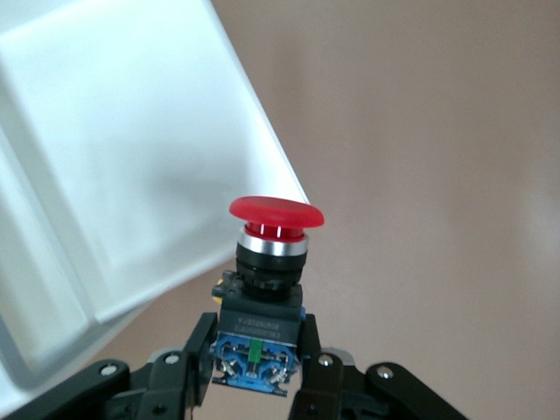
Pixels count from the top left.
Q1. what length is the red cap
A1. 0.036 m

